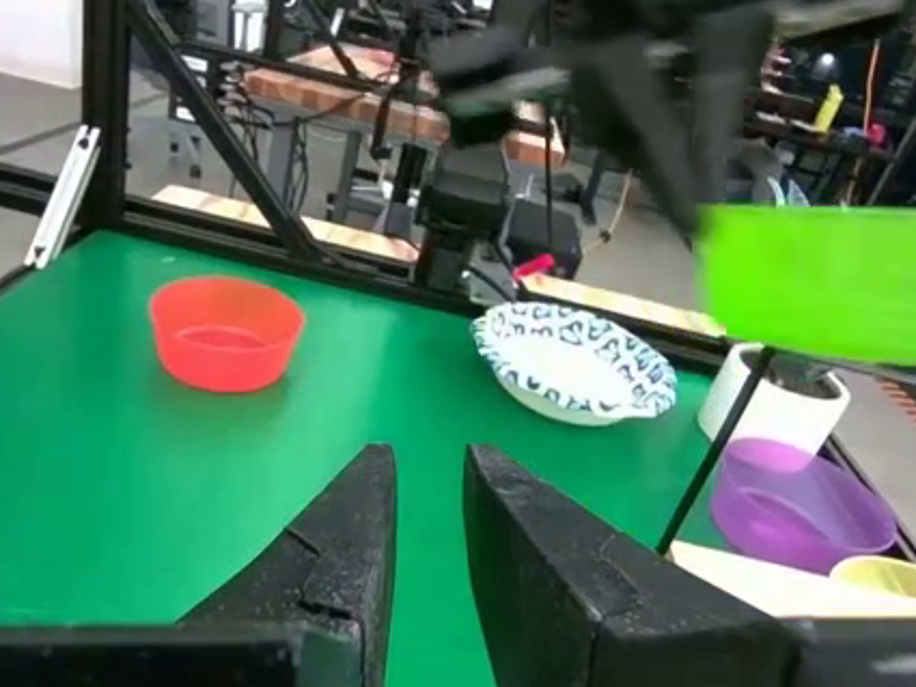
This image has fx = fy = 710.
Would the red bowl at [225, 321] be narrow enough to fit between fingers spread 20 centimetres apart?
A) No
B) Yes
B) Yes
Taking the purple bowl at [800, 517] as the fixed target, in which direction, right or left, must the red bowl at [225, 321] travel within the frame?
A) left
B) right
B) right
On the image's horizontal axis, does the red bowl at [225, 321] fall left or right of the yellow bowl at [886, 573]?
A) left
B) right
A) left
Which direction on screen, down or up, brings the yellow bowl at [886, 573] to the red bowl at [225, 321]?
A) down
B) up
B) up
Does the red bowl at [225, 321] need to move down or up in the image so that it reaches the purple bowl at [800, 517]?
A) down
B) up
A) down
